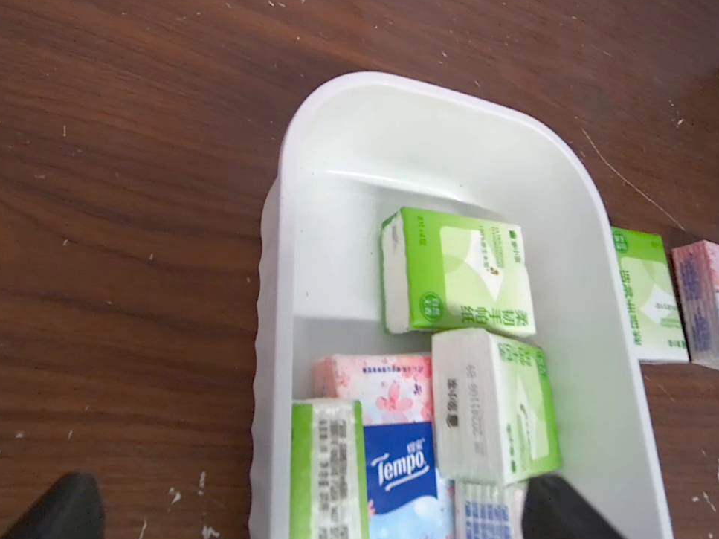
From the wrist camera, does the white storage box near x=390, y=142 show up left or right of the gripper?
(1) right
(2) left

1

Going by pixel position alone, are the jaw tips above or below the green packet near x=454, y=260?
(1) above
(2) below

2

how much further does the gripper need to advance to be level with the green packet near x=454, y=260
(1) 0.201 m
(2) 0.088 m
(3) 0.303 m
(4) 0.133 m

4

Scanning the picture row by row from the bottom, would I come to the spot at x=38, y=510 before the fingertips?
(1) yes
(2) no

1

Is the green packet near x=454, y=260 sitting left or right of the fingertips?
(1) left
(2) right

2

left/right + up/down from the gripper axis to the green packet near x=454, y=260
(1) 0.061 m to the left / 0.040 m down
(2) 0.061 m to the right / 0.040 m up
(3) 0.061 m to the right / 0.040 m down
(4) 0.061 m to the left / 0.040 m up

3

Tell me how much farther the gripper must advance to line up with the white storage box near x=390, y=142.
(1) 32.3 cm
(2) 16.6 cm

2

